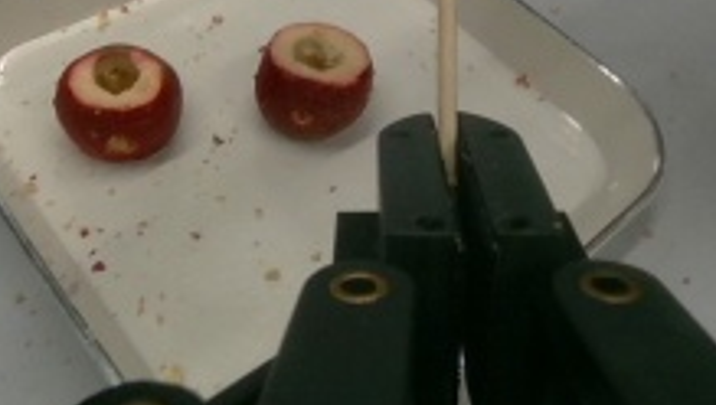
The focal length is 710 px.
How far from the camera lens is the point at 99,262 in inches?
6.29

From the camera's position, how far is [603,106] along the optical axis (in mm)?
200

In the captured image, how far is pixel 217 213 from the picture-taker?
0.17 m

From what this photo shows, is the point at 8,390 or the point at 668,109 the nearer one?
the point at 8,390

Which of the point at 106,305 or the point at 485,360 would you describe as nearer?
the point at 485,360

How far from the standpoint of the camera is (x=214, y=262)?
0.16m

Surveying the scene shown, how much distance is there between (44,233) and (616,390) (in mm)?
138

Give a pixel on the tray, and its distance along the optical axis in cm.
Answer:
[609,99], 19.8 cm

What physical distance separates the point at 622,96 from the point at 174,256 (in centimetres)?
12.7

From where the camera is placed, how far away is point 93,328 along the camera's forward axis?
0.483 ft

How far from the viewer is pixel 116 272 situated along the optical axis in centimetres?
15.9

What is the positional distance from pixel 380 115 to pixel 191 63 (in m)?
0.06

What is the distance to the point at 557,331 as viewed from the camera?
6.4cm

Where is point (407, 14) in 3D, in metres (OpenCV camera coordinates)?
(0.016, -0.060, 0.223)

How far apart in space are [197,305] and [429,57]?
10.4cm

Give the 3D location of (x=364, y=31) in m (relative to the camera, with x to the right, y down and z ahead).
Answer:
(0.002, -0.053, 0.215)

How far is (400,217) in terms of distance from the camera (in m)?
0.08

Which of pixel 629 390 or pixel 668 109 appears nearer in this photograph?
pixel 629 390
